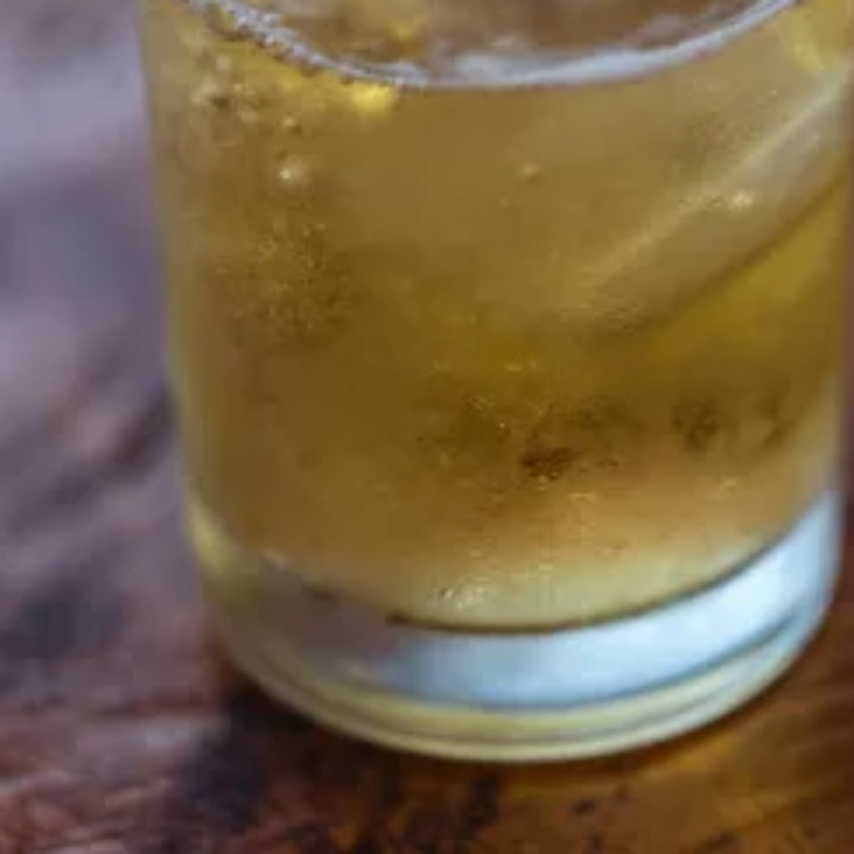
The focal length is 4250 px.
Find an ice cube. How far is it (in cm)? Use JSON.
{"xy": [722, 204], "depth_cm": 38.2}
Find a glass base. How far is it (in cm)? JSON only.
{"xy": [519, 663], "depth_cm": 39.4}
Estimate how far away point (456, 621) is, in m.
0.393
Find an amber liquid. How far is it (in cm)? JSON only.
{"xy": [505, 187], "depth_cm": 37.3}
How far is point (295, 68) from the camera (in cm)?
37.5
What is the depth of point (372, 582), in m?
0.394
